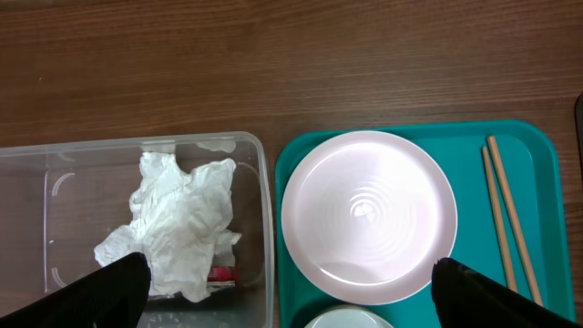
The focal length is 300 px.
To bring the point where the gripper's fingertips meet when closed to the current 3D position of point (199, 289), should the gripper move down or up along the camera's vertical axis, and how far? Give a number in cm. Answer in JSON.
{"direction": "down", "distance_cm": 9.5}

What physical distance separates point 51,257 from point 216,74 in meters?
0.314

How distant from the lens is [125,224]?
1.206 ft

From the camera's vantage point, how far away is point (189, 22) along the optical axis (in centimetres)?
38.1

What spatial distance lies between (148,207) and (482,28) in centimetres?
44.1

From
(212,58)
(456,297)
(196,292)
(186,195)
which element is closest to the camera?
(456,297)

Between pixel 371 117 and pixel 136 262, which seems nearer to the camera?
pixel 136 262

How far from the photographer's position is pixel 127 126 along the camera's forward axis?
37.8cm

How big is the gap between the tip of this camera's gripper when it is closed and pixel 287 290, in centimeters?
27.0

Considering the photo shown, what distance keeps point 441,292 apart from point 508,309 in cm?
2.8

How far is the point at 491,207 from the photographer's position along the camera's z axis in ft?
1.088

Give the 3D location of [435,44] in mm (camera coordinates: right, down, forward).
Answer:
(172, -145, 351)

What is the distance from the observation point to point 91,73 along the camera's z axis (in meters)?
0.388

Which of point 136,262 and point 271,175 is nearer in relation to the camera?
point 136,262

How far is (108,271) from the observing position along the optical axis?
3.01 inches

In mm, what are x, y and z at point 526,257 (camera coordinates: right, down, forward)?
(256, 101, 321)

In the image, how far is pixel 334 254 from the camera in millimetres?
337

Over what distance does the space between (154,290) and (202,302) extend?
0.063 meters

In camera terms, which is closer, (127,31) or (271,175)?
(271,175)

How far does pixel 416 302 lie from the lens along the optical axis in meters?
0.331

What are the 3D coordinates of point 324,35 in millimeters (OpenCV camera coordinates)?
(40, -159, 364)

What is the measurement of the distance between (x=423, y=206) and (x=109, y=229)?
37.8cm

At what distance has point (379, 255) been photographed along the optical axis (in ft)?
1.093

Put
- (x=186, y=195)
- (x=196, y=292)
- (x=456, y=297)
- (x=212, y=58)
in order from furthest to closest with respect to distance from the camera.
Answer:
(x=212, y=58) > (x=186, y=195) > (x=196, y=292) > (x=456, y=297)

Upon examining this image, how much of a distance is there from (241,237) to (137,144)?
0.509 feet

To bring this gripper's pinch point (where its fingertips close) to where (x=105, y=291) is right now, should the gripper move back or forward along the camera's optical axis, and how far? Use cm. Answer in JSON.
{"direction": "back", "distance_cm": 2.2}

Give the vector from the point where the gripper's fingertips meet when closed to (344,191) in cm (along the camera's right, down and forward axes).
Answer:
(6.1, -0.3, 24.5)
